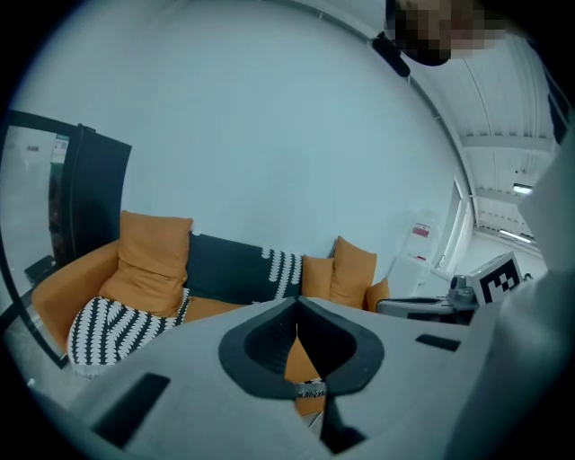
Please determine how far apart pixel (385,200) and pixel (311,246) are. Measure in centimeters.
68.8 centimeters
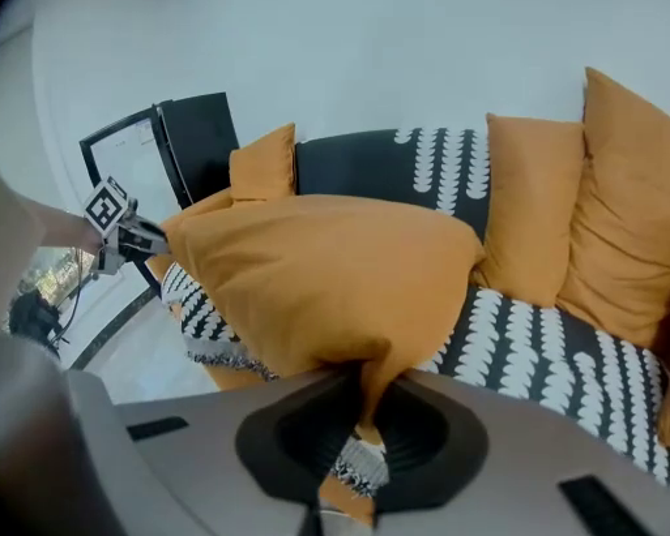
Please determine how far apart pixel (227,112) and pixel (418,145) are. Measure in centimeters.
102.6 centimeters
